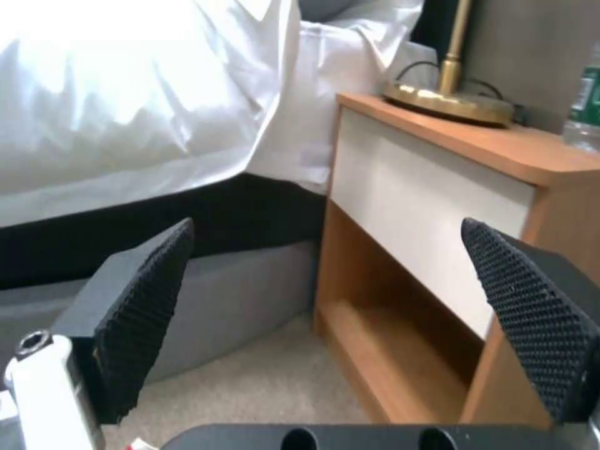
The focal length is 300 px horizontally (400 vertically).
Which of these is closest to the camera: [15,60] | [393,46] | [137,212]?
[15,60]

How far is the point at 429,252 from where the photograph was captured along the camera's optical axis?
43.5 cm

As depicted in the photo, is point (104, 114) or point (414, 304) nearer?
point (104, 114)

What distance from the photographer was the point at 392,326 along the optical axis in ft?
2.34

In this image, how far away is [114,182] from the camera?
1.421ft

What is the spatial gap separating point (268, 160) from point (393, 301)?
0.45 meters

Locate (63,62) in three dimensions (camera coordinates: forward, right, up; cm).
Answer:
(37.1, -29.2, 15.1)

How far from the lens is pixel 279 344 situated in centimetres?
70.3

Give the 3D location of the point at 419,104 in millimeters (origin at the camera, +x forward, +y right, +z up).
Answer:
(486, 191, 145)

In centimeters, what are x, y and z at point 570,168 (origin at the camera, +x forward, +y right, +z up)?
(31.2, 28.2, 4.4)

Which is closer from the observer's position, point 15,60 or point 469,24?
point 15,60

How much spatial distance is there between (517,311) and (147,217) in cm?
50.8

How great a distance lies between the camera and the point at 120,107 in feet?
1.33

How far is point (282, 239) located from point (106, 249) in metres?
0.32

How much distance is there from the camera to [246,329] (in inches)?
26.58

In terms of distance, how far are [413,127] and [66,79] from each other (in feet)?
1.49

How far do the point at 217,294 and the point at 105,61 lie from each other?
0.34 m

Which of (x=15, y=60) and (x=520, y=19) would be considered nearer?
(x=15, y=60)

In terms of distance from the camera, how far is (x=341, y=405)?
607 millimetres

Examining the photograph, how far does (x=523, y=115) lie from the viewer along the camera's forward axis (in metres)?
0.59

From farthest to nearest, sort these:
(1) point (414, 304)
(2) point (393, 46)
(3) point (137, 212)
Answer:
(1) point (414, 304) → (2) point (393, 46) → (3) point (137, 212)

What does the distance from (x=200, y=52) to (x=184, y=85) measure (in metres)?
0.04

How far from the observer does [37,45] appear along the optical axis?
1.178 feet
